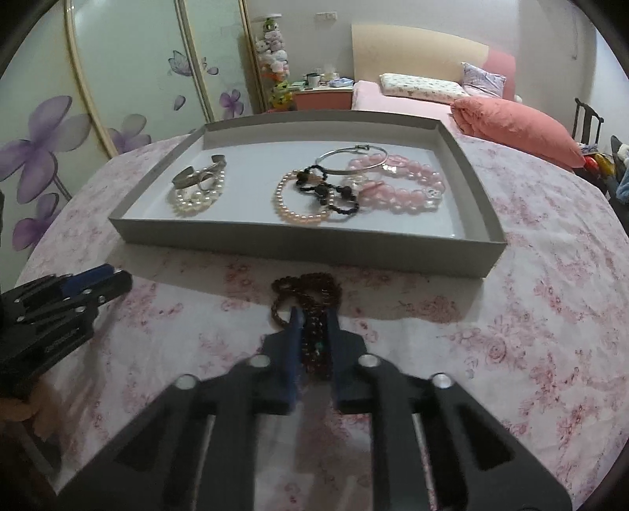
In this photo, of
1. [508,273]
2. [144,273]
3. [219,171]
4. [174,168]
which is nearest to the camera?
[508,273]

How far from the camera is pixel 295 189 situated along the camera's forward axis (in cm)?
20.9

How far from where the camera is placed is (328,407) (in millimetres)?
101

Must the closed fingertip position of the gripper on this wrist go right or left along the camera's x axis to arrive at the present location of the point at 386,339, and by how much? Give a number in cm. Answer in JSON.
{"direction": "right", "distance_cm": 3.8}

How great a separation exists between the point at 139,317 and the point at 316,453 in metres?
0.151

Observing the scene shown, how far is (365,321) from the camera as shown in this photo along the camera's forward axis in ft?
0.422

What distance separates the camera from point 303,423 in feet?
0.318

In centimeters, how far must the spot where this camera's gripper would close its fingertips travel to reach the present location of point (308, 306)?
1.1

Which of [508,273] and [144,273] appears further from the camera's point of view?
[144,273]

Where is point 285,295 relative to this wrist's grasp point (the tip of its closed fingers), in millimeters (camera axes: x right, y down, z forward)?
(-18, -13, 13)

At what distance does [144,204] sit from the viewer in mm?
220

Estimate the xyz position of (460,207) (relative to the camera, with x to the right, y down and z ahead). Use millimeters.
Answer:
(124, -41, 174)

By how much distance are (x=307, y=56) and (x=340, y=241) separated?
2.222m

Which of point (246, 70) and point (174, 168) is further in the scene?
point (246, 70)

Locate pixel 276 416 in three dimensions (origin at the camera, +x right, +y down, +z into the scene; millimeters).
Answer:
(-19, 79, 100)

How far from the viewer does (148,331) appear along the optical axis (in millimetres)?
134

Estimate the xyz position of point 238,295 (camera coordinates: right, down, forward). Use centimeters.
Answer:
(-4.8, 2.4, 14.7)

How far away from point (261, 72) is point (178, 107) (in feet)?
3.166

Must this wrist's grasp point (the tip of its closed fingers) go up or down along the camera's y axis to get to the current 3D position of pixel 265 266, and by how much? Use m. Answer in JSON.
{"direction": "up", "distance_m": 0.030}

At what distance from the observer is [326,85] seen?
1.563 m

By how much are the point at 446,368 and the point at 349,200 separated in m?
0.141

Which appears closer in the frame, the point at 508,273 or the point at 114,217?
the point at 508,273

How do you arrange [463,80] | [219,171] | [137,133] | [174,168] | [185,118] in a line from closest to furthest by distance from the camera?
1. [219,171]
2. [174,168]
3. [137,133]
4. [185,118]
5. [463,80]

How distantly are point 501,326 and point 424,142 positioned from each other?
226 millimetres

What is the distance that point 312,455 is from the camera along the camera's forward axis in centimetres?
8.5

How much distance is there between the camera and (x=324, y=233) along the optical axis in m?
0.129
